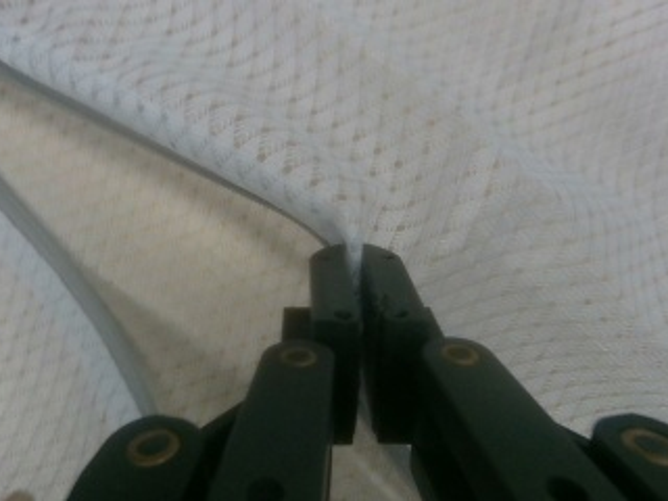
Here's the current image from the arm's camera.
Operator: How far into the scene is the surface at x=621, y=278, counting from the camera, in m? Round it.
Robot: 0.15 m
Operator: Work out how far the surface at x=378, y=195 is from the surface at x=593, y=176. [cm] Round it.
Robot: 8 cm
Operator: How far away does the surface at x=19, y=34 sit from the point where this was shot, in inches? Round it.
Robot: 4 in
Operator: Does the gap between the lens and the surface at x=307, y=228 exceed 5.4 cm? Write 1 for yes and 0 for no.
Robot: 1
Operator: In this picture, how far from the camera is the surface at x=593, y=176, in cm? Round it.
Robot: 15 cm
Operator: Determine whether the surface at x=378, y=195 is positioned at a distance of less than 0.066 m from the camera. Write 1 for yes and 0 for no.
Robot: 0
